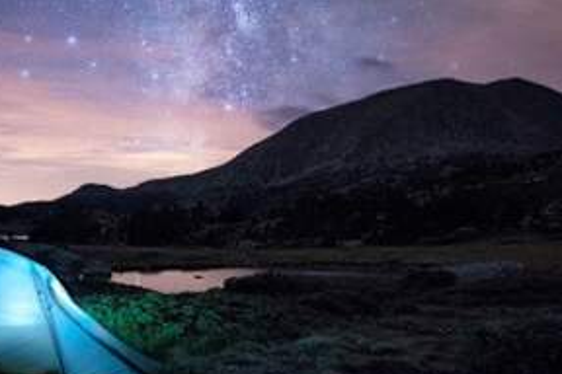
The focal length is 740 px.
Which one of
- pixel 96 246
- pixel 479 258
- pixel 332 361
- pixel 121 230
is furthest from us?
pixel 121 230

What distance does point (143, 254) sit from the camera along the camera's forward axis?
54.6 metres

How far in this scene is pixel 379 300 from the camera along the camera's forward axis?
22.7m

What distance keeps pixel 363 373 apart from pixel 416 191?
224 ft

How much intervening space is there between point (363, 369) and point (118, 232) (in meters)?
64.2

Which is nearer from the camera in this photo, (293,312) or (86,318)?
(86,318)

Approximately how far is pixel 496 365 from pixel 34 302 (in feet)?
24.4

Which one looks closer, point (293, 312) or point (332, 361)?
point (332, 361)

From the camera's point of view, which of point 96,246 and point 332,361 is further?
point 96,246

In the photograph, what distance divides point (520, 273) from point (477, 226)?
3054 centimetres

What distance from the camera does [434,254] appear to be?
45.0 meters

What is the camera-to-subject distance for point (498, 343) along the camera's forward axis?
46.6 feet

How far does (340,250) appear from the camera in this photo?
54.8 metres

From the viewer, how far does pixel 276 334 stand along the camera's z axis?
16.4 m

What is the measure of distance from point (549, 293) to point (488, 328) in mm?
8518

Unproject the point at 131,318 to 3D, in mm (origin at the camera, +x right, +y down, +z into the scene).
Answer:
(-3190, 2803, 15698)

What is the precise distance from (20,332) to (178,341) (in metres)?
4.34

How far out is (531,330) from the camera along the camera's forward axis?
48.4 feet

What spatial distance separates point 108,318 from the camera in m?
15.6

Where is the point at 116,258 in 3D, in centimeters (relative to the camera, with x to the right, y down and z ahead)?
(-1160, 503, 5131)

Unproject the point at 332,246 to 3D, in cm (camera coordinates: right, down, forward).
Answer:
(391, 462, 5958)

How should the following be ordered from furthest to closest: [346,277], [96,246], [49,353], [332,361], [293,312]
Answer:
[96,246]
[346,277]
[293,312]
[332,361]
[49,353]

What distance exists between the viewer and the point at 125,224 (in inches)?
3046
